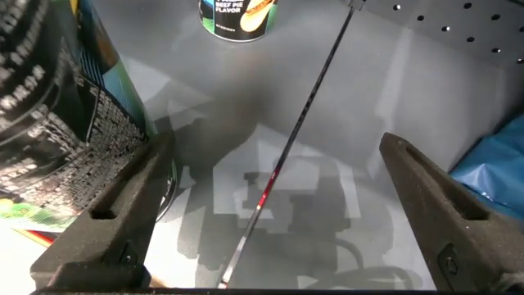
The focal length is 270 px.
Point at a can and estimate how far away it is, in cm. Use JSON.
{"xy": [237, 20], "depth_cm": 21.8}
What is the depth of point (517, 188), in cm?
17.6
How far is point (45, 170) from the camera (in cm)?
7.4
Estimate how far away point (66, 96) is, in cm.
6.9
